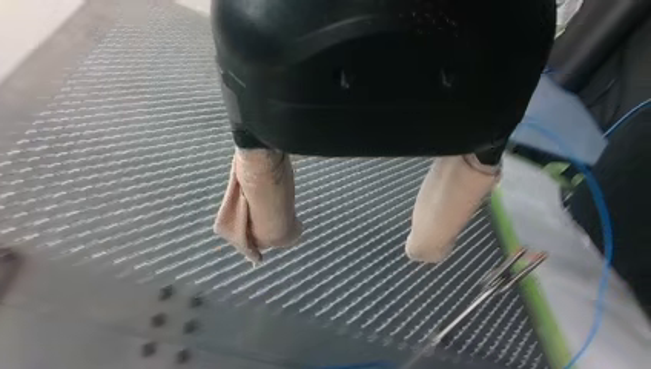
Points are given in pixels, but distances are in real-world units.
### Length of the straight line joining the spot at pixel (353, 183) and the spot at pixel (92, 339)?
Roughly 45.7cm.

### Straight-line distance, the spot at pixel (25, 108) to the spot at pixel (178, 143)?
Roughly 17.7cm.

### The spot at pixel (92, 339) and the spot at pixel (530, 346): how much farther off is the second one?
Roughly 27.1cm.

